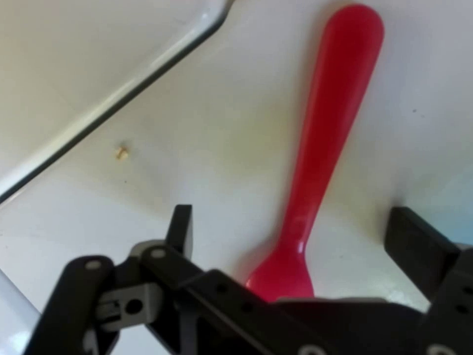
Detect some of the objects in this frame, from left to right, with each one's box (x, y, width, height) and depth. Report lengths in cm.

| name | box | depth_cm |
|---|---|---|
| small beige crumb | [116, 146, 13, 15] | 16.4 |
| red plastic spoon | [246, 5, 138, 296] | 13.6 |

